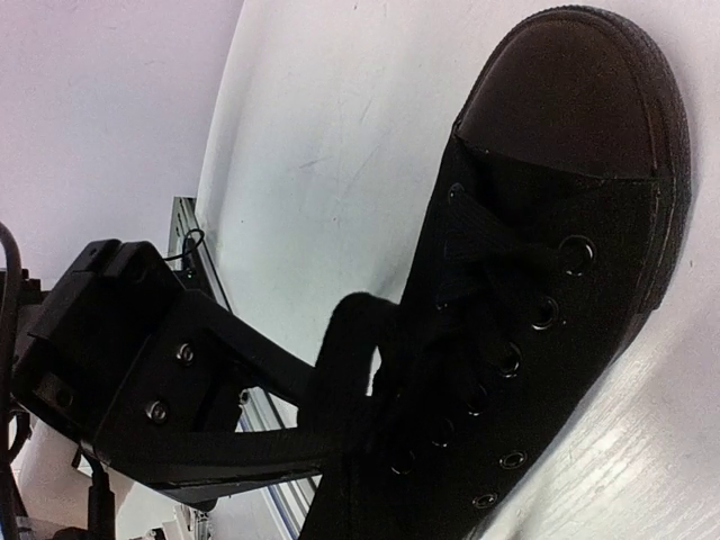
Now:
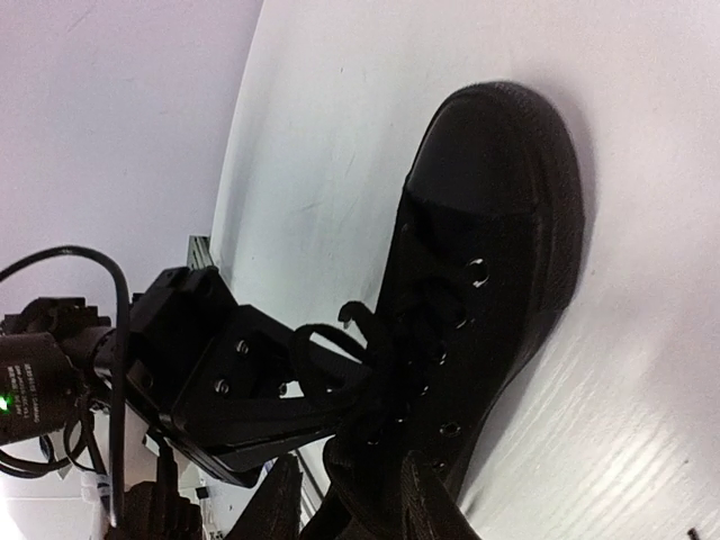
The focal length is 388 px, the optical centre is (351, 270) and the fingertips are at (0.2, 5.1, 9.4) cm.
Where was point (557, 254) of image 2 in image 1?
[670, 241]
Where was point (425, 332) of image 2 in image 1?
[486, 330]
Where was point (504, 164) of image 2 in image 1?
[614, 110]
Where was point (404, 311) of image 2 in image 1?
[450, 300]
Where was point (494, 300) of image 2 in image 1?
[593, 296]
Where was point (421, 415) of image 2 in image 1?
[473, 441]
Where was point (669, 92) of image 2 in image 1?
out of view
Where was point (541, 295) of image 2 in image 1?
[646, 291]
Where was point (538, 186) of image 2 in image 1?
[658, 145]
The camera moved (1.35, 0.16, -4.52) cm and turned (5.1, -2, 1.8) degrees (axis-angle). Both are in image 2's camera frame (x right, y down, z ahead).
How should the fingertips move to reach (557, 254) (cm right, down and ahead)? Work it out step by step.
Match in image 1: (670, 241)
Lens distortion: too large to triangulate
Depth ~ 11.8 cm
Right of the camera ~ 6.9 cm
Down from the camera ~ -0.5 cm
From the fingertips = (right, down, depth) - fingertips = (6.9, -0.5, 11.8) - (0.2, 5.1, 9.4) = (6.7, -5.6, 2.4) cm
Would the fingertips close on that exact spot? no
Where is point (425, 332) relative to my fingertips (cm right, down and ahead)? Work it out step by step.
Match in image 1: (486, 330)
Lens distortion: small
With the camera's turn undone = (486, 330) rotated by (-5.1, 2, -1.8) degrees = (506, 362)
Parallax in x = 506 - 425 = 81 px
Pixels from centre = 506 - 351 = 155 px
Depth = (focal length * move right - pixels from centre * move ahead) / parallax = (388 * 1.35 - 155 * (-4.52)) / 81 = (523.8 - (-700.6)) / 81 = 1224.4 / 81 = 15.1 cm
Right of the camera = (x - centre x) * depth / focal length = (425 - 351) * 15.1 / 388 = 2.9 cm
Down from the camera = (y - centre y) * depth / focal length = (332 - 270) * 15.1 / 388 = 2.4 cm
From the fingertips = (right, down, depth) - fingertips = (2.9, 2.4, 15.1) - (0.2, 5.1, 9.4) = (2.7, -2.7, 5.7) cm
Would the fingertips close on that exact spot? no
